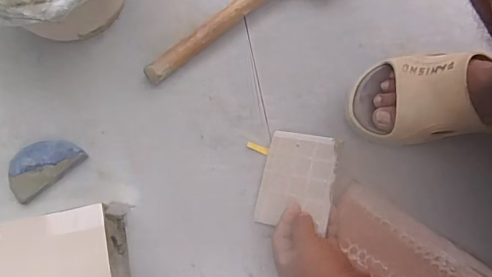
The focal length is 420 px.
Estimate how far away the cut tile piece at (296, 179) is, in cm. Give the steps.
Endpoints: (293, 132), (275, 225)
True size ≈ 11.5 cm
Size in the image = sqrt((293 - 275)^2 + (225 - 132)^2) = 95 px
Depth = focal length * true size / size in the image = 420 * 11.5 / 95 = 50.8 cm
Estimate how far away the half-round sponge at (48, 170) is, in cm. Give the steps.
Endpoints: (13, 194), (78, 146)
True size ≈ 10.2 cm
Size in the image = sqrt((78 - 13)^2 + (194 - 146)^2) = 81 px
Depth = focal length * true size / size in the image = 420 * 10.2 / 81 = 52.9 cm
